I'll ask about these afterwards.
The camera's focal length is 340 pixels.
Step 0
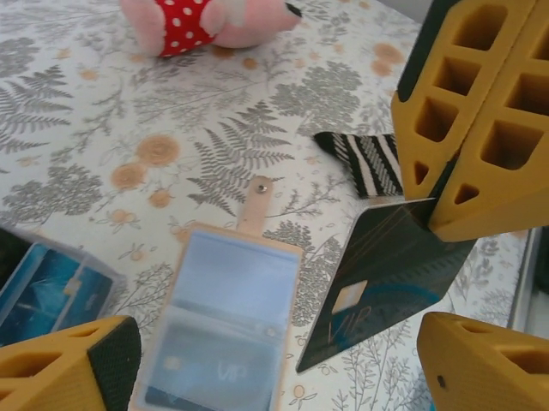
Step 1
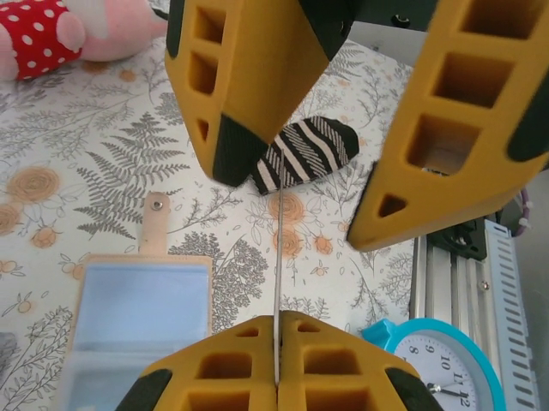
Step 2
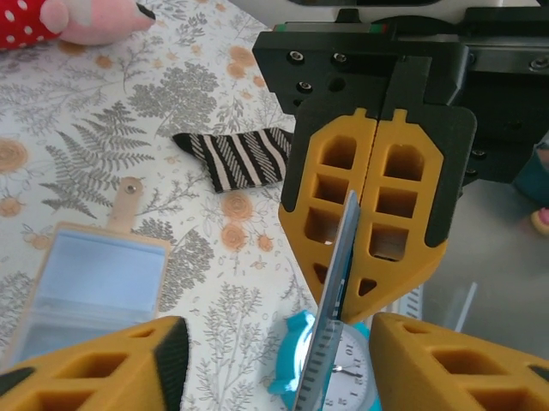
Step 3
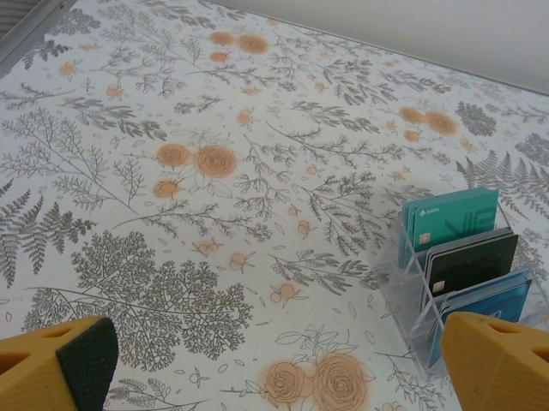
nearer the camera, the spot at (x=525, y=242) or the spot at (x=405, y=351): The spot at (x=405, y=351).
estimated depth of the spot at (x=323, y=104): 40.4 centimetres.
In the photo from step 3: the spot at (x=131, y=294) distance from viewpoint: 25.2 centimetres.
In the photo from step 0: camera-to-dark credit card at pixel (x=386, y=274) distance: 9.6 centimetres.
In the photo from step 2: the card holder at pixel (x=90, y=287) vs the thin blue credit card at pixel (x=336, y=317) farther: The card holder.
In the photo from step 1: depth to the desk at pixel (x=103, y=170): 32.9 centimetres.
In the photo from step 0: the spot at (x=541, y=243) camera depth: 36.4 centimetres.
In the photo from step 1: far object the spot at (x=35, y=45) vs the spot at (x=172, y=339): The spot at (x=35, y=45).
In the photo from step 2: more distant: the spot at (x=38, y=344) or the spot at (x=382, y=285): The spot at (x=38, y=344).
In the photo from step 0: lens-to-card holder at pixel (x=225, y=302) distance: 27.1 centimetres.
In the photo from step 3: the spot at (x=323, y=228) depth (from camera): 31.4 centimetres.
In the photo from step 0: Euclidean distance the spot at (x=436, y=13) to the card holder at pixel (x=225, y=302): 23.6 centimetres.
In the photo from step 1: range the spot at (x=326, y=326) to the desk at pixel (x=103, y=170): 31.1 centimetres.
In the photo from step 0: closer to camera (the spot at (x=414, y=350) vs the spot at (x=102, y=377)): The spot at (x=102, y=377).
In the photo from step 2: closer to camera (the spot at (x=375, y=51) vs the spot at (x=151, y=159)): The spot at (x=375, y=51).
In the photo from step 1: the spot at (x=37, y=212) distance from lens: 29.0 centimetres.
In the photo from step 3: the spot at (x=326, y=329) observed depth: 26.6 centimetres.
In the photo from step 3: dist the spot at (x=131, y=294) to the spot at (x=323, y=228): 17.2 centimetres.
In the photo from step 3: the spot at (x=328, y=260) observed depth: 29.7 centimetres.
